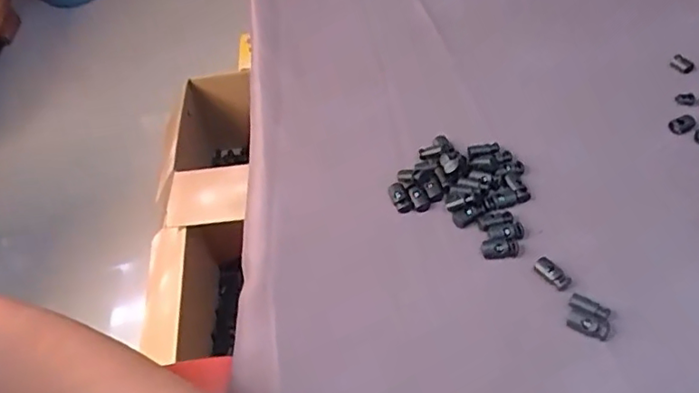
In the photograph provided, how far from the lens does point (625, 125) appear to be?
41.2cm

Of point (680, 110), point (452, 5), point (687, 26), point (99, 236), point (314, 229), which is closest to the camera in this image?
point (314, 229)

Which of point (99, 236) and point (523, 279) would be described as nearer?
point (523, 279)

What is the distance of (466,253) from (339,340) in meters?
0.093

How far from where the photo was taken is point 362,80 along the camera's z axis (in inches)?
19.15

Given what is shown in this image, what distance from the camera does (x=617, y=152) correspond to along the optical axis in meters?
0.395

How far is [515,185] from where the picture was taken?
0.380m

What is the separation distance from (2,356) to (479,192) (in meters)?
0.278

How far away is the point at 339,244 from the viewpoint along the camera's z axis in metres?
0.364

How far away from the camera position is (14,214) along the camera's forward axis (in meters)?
1.194

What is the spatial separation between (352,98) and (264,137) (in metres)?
0.077

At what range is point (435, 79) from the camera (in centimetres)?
46.1

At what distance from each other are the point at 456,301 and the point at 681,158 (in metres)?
0.184

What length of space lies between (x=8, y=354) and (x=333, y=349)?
0.161m

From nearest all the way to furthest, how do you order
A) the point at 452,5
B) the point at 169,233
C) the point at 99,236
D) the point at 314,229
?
the point at 314,229, the point at 452,5, the point at 169,233, the point at 99,236

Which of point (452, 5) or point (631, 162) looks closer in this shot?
point (631, 162)

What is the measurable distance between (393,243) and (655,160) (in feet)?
0.607

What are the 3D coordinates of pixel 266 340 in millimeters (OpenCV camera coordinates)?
(-47, 82, 332)

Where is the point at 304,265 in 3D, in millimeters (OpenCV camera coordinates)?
(-27, 42, 355)

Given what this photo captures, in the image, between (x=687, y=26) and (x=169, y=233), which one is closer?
(x=687, y=26)

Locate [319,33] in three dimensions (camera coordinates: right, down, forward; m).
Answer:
(-0.031, -0.169, 0.603)

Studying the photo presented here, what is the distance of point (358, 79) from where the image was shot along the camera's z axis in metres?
0.489

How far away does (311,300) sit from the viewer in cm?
33.9
